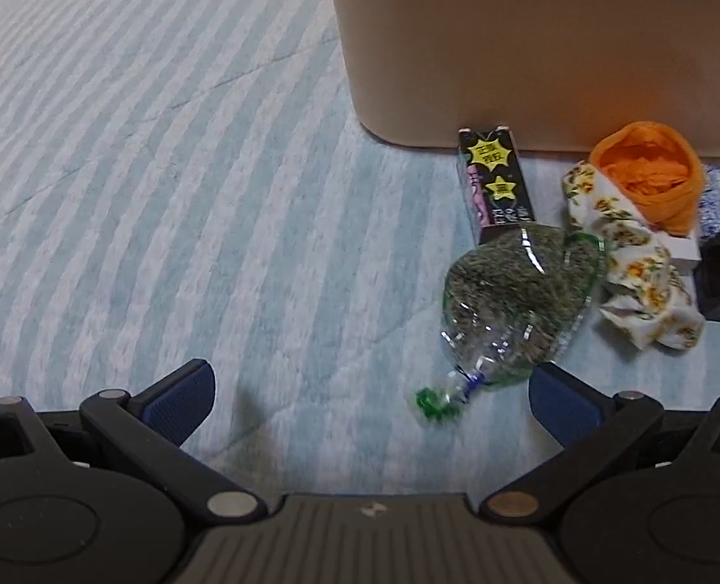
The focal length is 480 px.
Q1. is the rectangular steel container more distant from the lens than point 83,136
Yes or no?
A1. I can't find the rectangular steel container in this picture.

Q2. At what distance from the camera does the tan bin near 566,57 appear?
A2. Roughly 15.7 cm.

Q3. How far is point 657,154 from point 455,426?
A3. My estimate is 14.9 cm.

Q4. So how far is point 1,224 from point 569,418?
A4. My estimate is 28.8 cm.

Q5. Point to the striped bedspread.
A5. 117,153

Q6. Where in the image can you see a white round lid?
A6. I can't see the white round lid here.

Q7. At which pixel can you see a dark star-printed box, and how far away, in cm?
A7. 495,185, 18.1 cm

